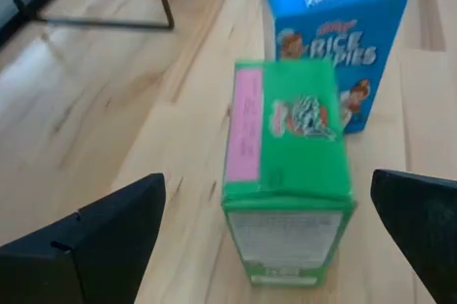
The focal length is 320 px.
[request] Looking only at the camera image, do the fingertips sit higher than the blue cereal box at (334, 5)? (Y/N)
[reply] N.
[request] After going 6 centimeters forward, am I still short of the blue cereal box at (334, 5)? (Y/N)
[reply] Y.
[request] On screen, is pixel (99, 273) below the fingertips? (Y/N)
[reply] Y.
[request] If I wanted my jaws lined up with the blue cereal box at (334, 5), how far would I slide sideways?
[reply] Right by 3.9 centimeters.
